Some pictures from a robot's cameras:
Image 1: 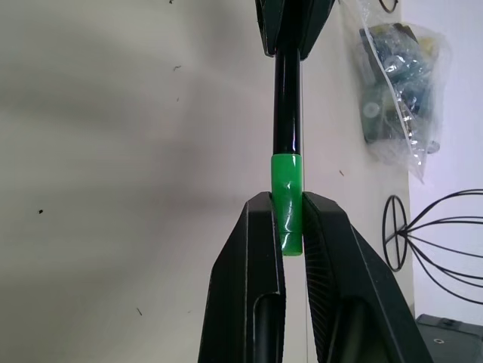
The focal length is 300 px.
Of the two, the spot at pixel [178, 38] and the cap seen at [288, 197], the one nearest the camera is the cap seen at [288, 197].
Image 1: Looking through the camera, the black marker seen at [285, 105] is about 11 centimetres away.
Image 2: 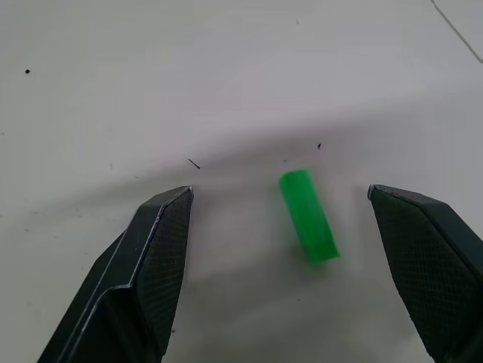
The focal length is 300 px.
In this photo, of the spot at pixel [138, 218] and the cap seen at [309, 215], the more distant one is the cap seen at [309, 215].
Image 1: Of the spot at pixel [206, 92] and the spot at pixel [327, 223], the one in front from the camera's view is the spot at pixel [327, 223].
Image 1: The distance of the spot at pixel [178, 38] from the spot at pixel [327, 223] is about 17 centimetres.
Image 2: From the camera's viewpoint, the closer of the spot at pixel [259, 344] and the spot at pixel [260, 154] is the spot at pixel [259, 344].
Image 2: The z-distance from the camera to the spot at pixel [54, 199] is 10 centimetres.
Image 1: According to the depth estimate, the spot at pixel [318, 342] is 7 centimetres from the camera.
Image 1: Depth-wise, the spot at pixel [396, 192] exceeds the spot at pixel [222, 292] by 52 centimetres.
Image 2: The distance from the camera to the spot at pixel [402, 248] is 8 centimetres.
